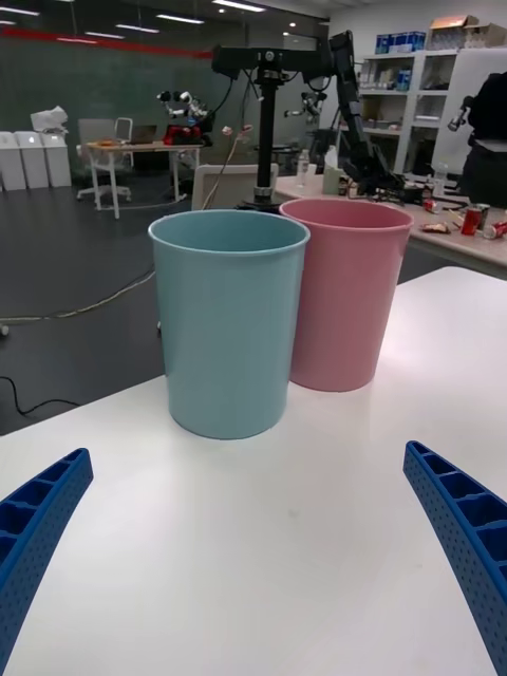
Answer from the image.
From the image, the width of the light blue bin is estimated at 0.15 meters.
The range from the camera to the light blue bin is 0.39 meters.
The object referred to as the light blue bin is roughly 0.27 meters long.
